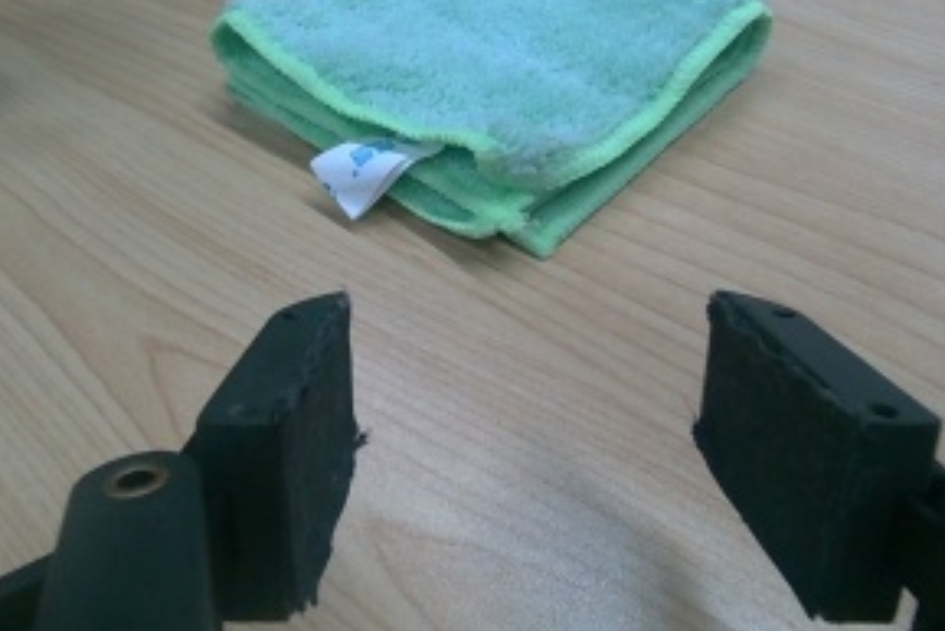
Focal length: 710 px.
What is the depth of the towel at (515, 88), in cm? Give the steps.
True size ~ 13.5 cm
Endpoints: (220, 14), (683, 130)
Size in the image = sqrt((683 - 220)**2 + (130 - 14)**2) = 477 px
Distance = focal length * true size / size in the image = 710 * 13.5 / 477 = 20.1 cm
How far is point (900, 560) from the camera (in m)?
0.066
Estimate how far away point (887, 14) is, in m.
0.241
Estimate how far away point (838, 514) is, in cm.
6.7
